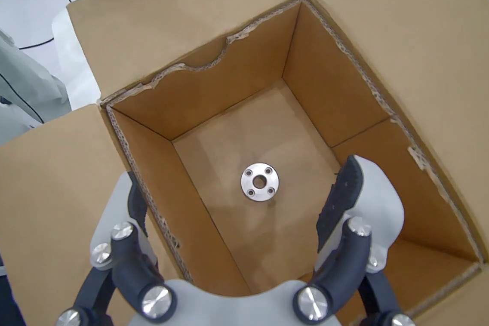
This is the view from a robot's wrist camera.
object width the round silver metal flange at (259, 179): 5.5 cm
